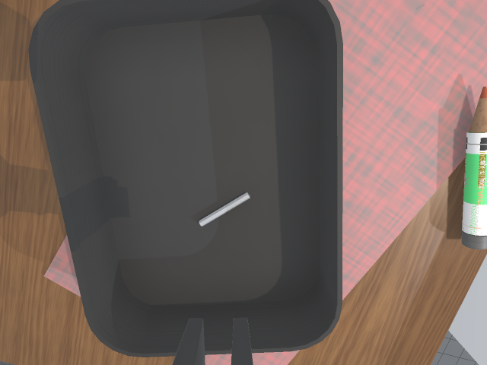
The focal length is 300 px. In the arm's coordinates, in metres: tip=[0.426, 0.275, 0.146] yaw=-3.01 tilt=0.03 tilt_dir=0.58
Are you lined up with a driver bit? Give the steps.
Driver bit: pixel (224, 209)
Spot straight below the gripper: (237, 216)
Error right in the image ≈ -0.009 m
Error up in the image ≈ 0.007 m
Image right, in the arm's axes = (cos(yaw), sin(yaw)) = (cos(-3.01), sin(-3.01)) = (-0.991, -0.131)
Image up, in the arm's axes = (-sin(yaw), cos(yaw)) = (0.131, -0.991)
Move = error right × image right + error up × image up = -0.009 × (-0.991, -0.131) + 0.007 × (0.131, -0.991) = (0.010, -0.006) m
Target = tip + move = (0.426, 0.275) + (0.010, -0.006) = (0.436, 0.269) m
Distance to move = √(0.010² + (-0.006)²) = 0.012 m
Lined up (within 0.02 m)? 0.012 < 0.02, so yes
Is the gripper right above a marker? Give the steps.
Marker: pixel (475, 179)
Spot straight below the gripper: (237, 216)
Error right in the image ≈ 0.181 m
Error up in the image ≈ 0.033 m
Image right, in the arm's axes = (cos(yaw), sin(yaw)) = (cos(-3.01), sin(-3.01)) = (-0.991, -0.131)
Image up, in the arm's axes = (-sin(yaw), cos(yaw)) = (0.131, -0.991)
Move = error right × image right + error up × image up = 0.181 × (-0.991, -0.131) + 0.033 × (0.131, -0.991) = (-0.175, -0.056) m
Target = tip + move = (0.426, 0.275) + (-0.175, -0.056) = (0.251, 0.219) m
Distance to move = √((-0.175)² + (-0.056)²) = 0.184 m
Lined up (within 0.02 m)? 0.184 ≥ 0.02, so no
